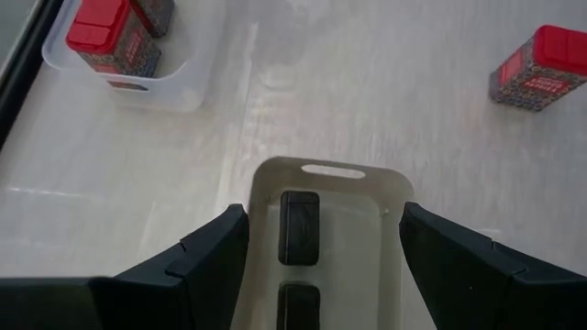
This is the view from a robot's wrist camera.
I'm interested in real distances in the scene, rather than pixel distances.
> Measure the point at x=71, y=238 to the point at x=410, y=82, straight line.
Close to 42.3 centimeters.
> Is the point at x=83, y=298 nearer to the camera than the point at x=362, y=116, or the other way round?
That would be the point at x=83, y=298.
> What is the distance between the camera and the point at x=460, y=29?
Somewhere near 39.4 centimeters.
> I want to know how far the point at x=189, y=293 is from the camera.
6.1 centimeters or so.
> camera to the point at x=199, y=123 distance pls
I'd estimate 34.7 centimeters.
